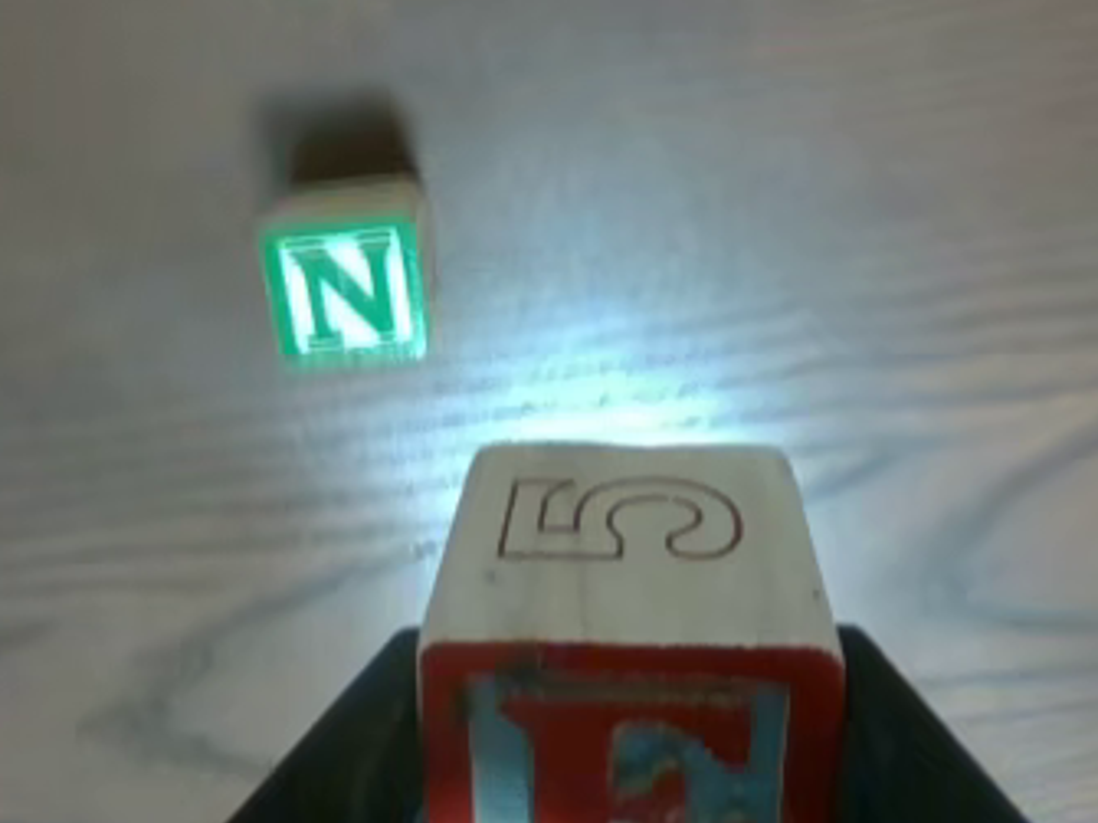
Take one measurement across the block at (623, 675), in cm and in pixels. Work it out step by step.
Actual size ≈ 2.8 cm
Edge pixels: (421, 675), (840, 675)
Apparent size = 840 - 421 = 419 px
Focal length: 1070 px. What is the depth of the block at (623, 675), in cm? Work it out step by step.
Distance from the camera = focal length × actual size / apparent size = 1070 × 2.8 / 419 = 7.2 cm
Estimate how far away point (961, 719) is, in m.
0.29
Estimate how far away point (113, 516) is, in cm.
25.0
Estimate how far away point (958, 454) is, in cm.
26.5
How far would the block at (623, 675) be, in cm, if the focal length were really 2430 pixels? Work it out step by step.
Distance from the camera = focal length × actual size / apparent size = 2430 × 2.8 / 419 = 16.2 cm
